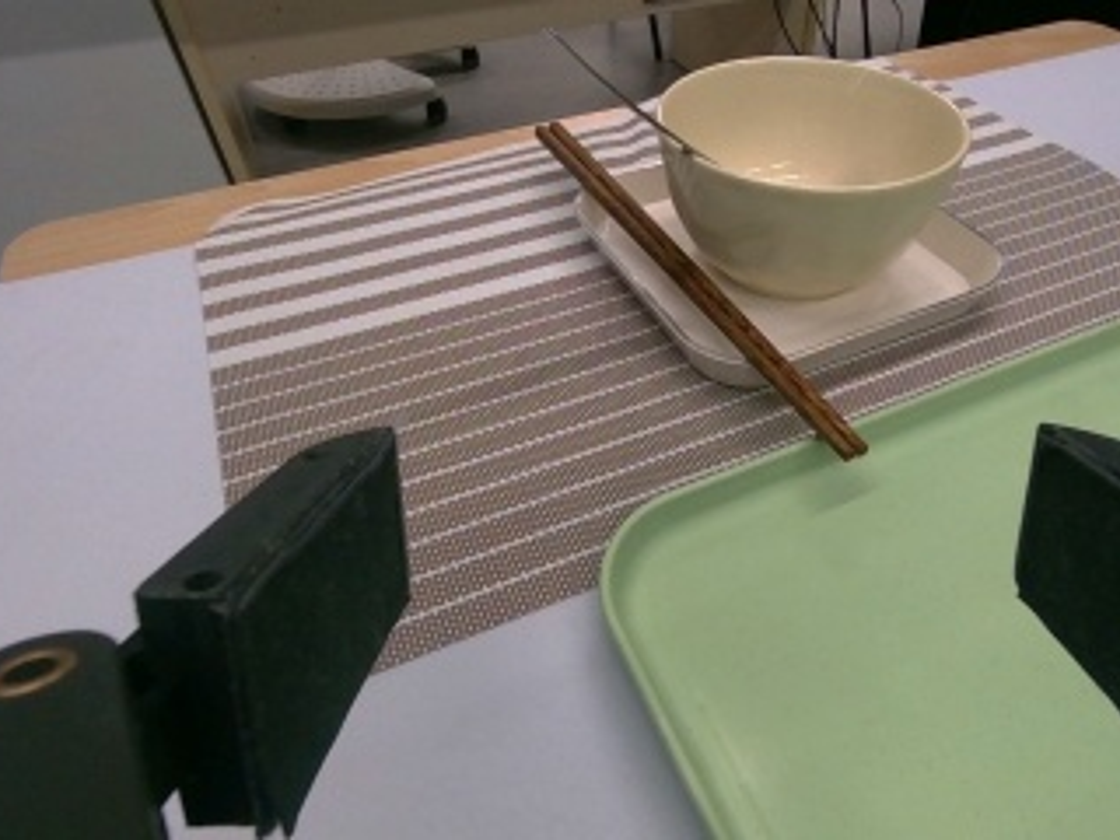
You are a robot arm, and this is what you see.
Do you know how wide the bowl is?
It's about 103 mm across.
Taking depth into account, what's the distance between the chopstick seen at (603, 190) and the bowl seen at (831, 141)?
Approximately 107 mm.
